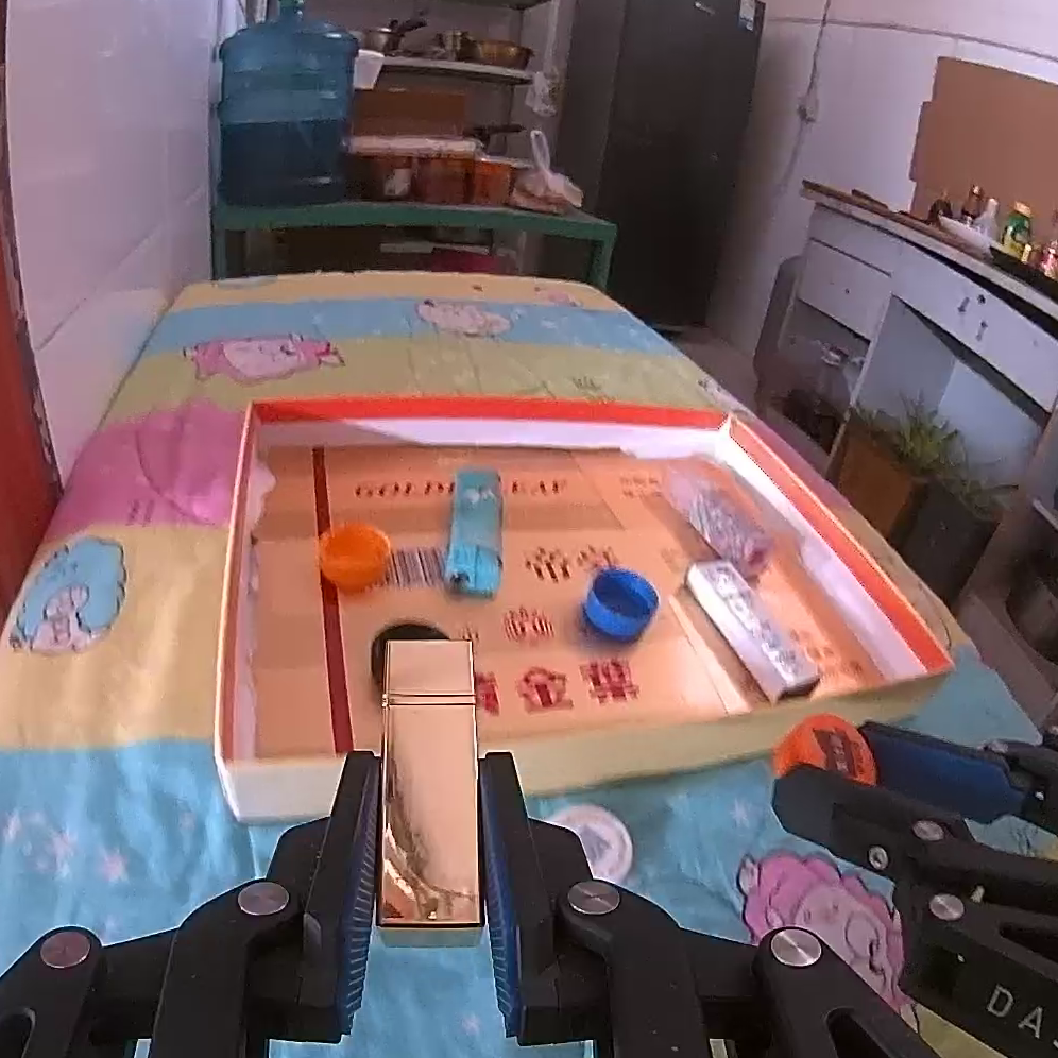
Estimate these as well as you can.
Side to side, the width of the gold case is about 1.7 centimeters.
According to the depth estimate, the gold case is 11.5 centimeters from the camera.
